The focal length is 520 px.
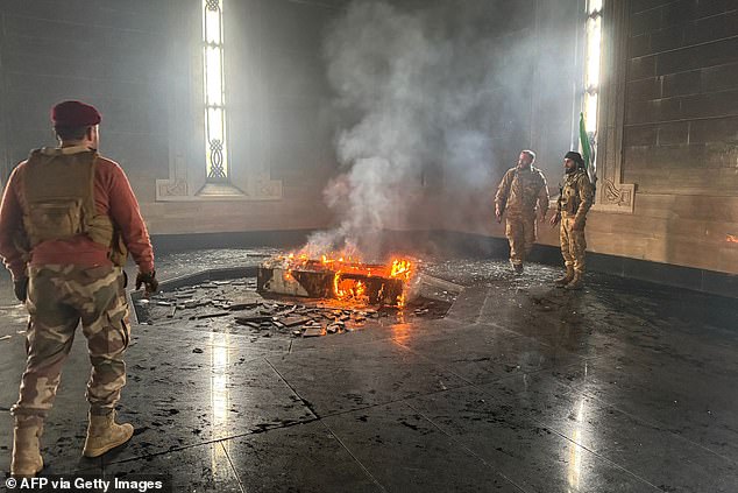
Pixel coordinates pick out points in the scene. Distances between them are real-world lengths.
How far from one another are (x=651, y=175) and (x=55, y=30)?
12.1m

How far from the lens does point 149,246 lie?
2.99m

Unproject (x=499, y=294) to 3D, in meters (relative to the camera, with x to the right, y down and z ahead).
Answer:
(1.87, 0.68, 7.45)

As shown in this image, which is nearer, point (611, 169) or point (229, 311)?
point (229, 311)

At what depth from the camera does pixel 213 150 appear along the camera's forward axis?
13203 millimetres

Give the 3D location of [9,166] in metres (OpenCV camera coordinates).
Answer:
(-7.48, -1.67, 10.88)

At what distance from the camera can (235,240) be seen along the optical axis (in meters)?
13.1

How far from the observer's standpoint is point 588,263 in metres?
10.0

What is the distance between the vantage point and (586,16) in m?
10.3

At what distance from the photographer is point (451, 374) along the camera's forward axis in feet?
13.9

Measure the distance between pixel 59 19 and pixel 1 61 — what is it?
1464mm

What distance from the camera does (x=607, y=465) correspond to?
290 centimetres

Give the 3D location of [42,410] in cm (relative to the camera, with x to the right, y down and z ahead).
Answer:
(-171, 86, 274)

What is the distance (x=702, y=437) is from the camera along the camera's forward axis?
10.6ft

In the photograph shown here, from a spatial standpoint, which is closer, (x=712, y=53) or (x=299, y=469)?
(x=299, y=469)

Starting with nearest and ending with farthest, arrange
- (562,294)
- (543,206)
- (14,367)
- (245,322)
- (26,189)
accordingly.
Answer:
(26,189)
(14,367)
(245,322)
(562,294)
(543,206)

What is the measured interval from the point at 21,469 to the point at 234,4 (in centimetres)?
1264

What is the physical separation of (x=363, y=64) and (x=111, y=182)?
12059 mm

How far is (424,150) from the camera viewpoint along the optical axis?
46.3 ft

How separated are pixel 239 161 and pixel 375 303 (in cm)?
746

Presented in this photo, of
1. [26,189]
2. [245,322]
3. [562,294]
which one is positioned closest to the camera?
[26,189]

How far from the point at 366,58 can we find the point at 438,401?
39.1ft
